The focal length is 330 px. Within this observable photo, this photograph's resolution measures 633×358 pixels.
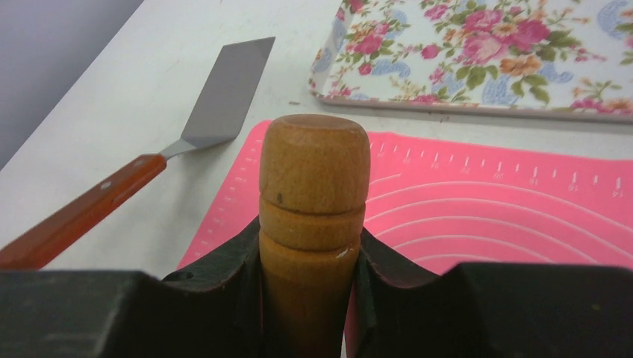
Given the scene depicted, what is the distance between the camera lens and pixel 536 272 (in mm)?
33

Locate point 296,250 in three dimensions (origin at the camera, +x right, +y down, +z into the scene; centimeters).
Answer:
(-0.4, 1.8, 7.9)

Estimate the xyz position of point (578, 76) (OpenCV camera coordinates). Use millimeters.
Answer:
(172, -66, 208)

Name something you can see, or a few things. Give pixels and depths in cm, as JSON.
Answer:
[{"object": "wooden rolling pin", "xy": [313, 179], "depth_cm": 7.2}]

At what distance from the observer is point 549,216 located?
0.177 meters

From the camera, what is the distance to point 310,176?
0.236 ft

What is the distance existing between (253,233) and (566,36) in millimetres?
257

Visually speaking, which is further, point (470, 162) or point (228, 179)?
point (228, 179)

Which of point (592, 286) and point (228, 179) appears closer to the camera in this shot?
point (592, 286)

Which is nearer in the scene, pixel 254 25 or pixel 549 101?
pixel 549 101

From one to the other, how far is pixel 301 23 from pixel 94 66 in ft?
1.067

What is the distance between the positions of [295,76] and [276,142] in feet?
0.807

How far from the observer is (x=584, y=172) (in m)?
0.182

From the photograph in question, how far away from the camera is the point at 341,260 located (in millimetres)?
80

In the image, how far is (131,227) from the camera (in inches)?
11.02

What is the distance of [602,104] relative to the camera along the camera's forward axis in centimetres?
19.4

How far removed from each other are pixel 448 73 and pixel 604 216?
0.134 metres

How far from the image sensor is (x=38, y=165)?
381 millimetres
